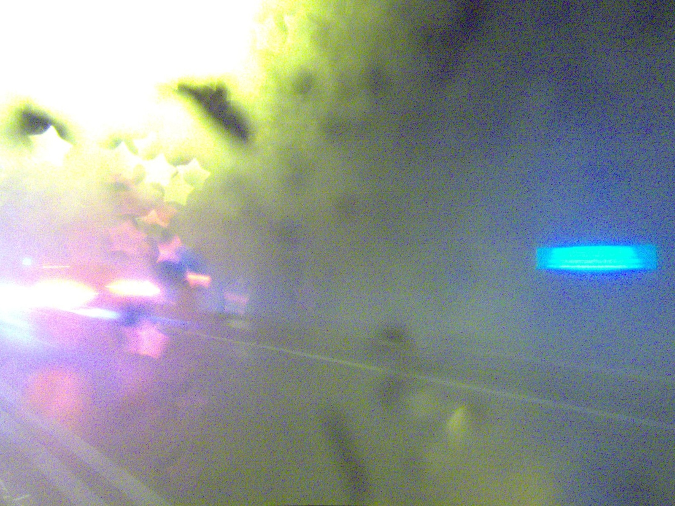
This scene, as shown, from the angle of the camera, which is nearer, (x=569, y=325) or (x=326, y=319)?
(x=569, y=325)

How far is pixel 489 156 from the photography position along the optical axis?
6.36 metres

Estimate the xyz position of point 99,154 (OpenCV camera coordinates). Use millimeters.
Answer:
(-7190, -2878, 12446)

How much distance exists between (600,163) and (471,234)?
1863mm

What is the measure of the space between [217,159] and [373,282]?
4926mm

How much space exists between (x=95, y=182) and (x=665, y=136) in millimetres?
15779

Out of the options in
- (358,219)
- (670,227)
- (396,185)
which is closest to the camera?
(670,227)

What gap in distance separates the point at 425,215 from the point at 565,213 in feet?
6.77

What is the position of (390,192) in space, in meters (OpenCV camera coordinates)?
(0.93, -1.03, 7.42)

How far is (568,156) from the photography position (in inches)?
224

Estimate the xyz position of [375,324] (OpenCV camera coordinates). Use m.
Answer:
(0.67, 1.21, 7.41)

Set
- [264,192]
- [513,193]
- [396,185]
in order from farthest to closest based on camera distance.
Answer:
[264,192]
[396,185]
[513,193]

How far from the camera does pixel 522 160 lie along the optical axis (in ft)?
20.0

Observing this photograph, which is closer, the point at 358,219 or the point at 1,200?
the point at 358,219

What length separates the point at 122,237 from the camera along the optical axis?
14.3 metres

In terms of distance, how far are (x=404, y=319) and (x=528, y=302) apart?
78.0 inches

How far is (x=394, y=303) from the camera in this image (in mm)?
7327

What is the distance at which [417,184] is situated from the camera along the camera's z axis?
7.08m

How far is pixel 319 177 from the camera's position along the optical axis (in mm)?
8422

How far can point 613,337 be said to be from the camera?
528 cm

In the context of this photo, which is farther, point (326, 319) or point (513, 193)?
point (326, 319)

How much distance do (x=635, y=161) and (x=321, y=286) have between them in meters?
5.31

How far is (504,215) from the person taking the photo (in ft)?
20.6
